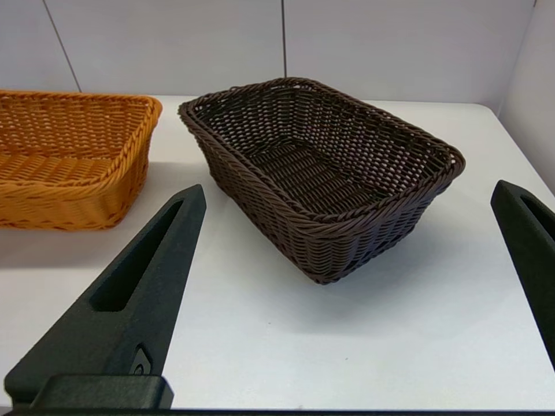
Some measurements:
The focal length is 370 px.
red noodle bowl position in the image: red noodle bowl not found
viewer distance to the surface at (288, 64): 24.3 in
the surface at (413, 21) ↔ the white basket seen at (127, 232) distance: not in frame
the dark brown basket seen at (318, 156) range from camera: 18.7 in
